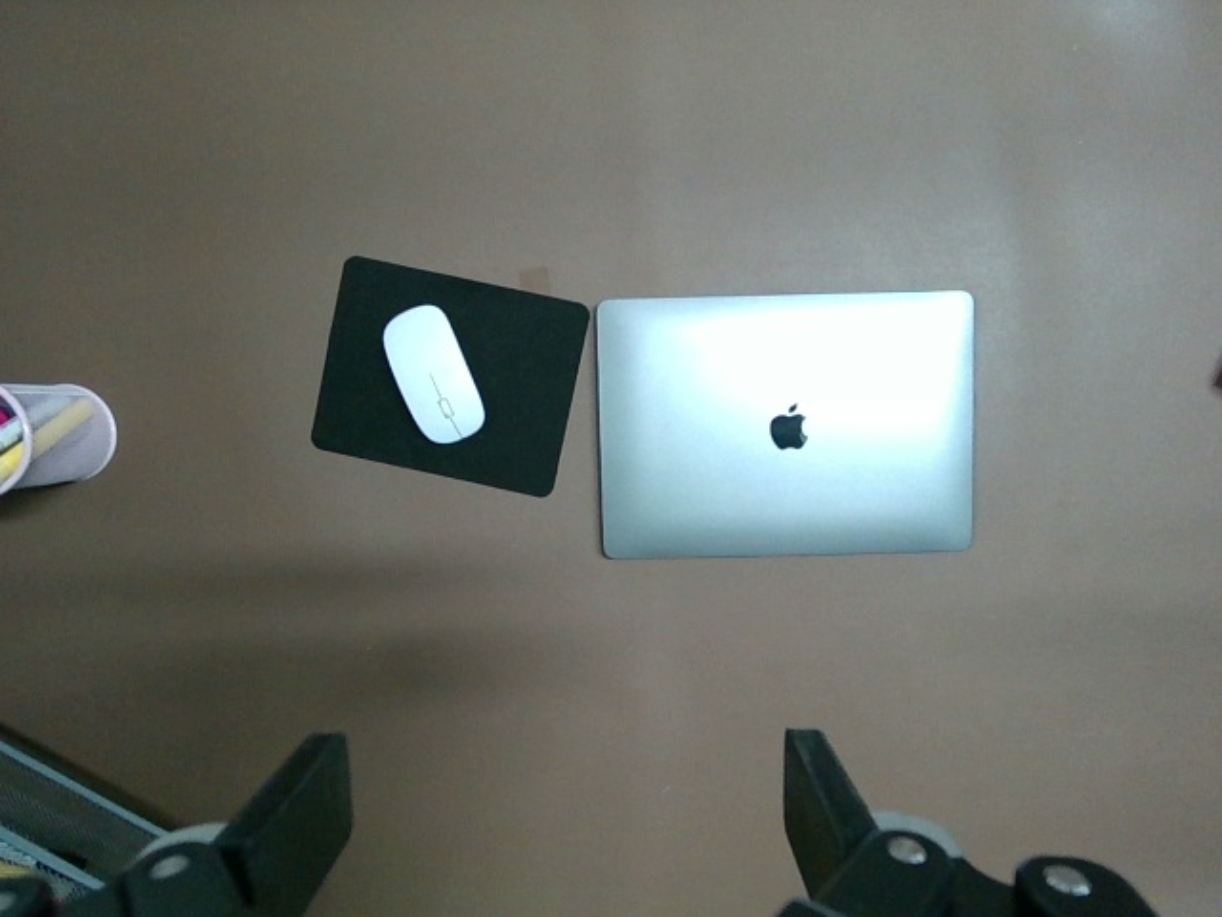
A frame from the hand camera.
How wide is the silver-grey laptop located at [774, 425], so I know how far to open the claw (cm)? 20.9 cm
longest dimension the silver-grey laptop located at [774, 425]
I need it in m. 0.303 m
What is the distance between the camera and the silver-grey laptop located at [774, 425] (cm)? 60.3 cm
